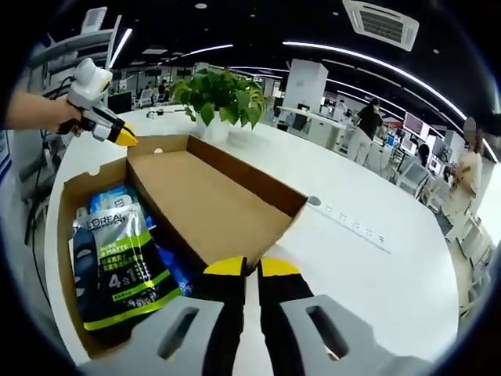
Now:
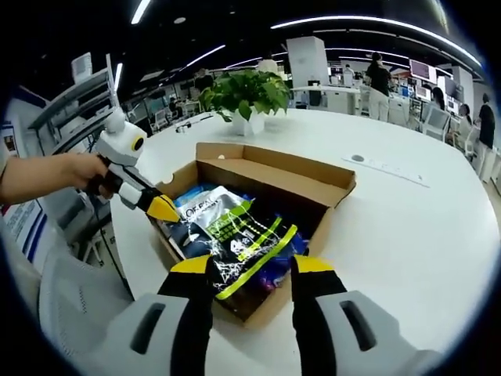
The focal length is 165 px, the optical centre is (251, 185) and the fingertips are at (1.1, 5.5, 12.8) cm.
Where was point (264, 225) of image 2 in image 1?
[149, 273]
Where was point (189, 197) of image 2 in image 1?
[111, 195]
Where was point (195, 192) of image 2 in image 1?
[118, 192]
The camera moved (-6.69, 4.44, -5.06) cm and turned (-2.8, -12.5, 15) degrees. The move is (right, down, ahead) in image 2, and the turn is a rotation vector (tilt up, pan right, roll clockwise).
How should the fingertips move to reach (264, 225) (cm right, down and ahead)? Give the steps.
In image 1: (149, 273)
Lens distortion: too large to triangulate
Estimated depth: about 19.8 cm
Right of the camera: about 1.6 cm
Down from the camera: about 5.0 cm
Offset = (right, down, depth) - fingertips = (1.6, 5.0, 19.8) - (1.1, 5.5, 12.8) = (0.5, -0.5, 7.0) cm
Would the fingertips close on that exact spot? no
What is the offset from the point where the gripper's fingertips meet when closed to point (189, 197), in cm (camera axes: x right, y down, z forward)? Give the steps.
In image 1: (111, 195)
Lens distortion: too large to triangulate
Estimated depth: about 33.1 cm
Right of the camera: about -13.1 cm
Down from the camera: about 2.5 cm
Offset = (right, down, depth) - fingertips = (-13.1, 2.5, 33.1) - (1.1, 5.5, 12.8) = (-14.2, -3.0, 20.3) cm
Would the fingertips close on that exact spot? no
